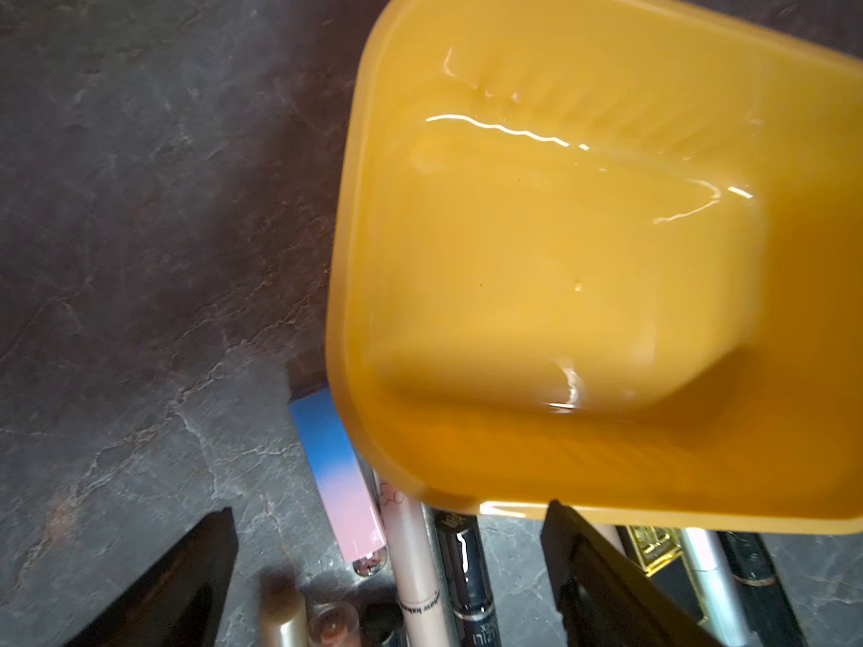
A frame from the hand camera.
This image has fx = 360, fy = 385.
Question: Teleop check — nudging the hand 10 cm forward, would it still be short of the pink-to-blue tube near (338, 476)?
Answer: no

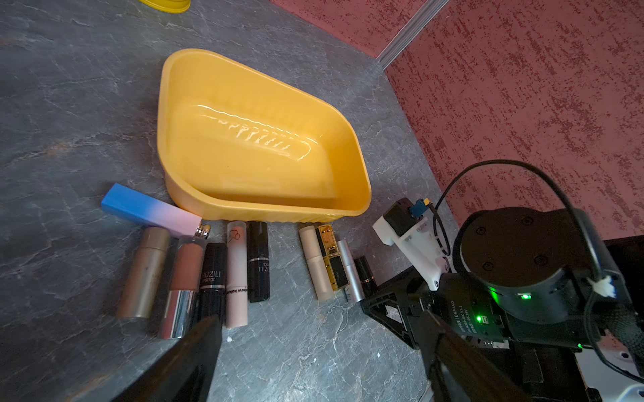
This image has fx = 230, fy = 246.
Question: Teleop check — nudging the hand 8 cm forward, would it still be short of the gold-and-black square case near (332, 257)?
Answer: yes

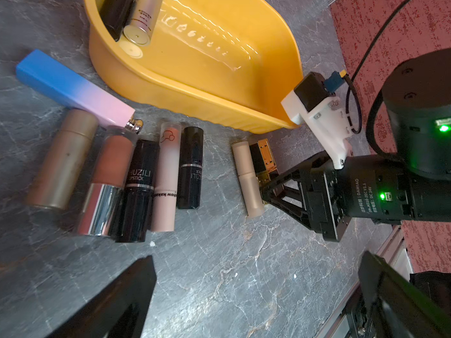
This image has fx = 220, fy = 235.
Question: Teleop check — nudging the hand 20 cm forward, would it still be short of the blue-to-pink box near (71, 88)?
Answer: no

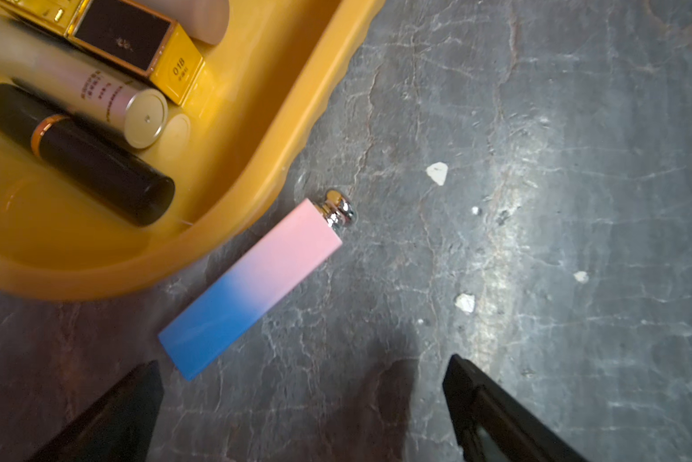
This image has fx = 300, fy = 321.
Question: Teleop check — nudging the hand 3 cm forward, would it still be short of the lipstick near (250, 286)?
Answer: no

